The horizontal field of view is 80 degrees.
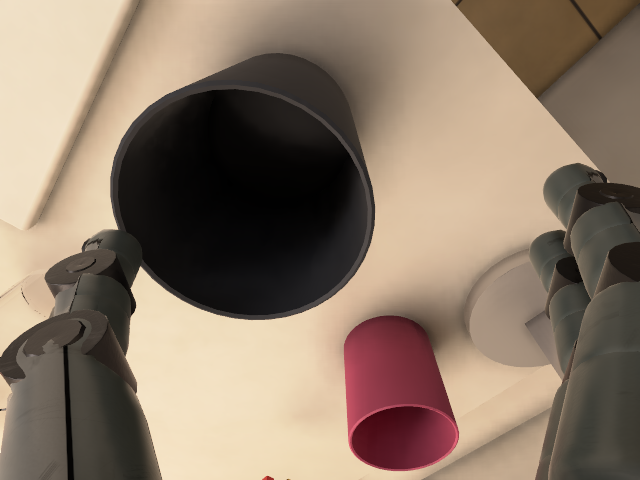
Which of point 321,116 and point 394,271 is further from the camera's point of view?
point 394,271

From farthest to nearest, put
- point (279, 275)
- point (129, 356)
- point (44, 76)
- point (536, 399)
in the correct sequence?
point (536, 399) → point (129, 356) → point (44, 76) → point (279, 275)

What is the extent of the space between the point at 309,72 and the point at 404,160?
10.4cm

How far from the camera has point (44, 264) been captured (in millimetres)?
314

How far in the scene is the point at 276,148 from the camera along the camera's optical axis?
0.255 m

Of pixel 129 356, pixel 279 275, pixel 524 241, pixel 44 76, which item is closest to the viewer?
pixel 279 275

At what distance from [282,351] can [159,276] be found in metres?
0.221

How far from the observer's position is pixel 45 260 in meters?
0.312

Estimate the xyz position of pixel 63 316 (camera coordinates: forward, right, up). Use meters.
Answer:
(0.086, -0.058, -0.017)

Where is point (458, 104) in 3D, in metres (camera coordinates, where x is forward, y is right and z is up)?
(0.247, 0.090, 0.088)

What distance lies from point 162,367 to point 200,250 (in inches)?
9.29

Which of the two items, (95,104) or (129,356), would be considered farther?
(129,356)

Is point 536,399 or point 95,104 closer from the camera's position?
point 95,104

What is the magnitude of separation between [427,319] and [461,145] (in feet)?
0.511

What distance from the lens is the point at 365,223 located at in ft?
0.493

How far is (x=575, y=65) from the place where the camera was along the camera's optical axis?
2.873 feet

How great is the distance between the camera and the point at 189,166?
0.217 m

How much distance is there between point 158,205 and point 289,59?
4.13 inches

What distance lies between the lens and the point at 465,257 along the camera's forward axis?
304mm

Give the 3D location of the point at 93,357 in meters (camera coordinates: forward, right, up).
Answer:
(0.075, -0.045, -0.023)

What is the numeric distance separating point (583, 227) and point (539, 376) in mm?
451

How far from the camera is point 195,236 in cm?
19.6

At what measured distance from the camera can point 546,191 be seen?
116 mm
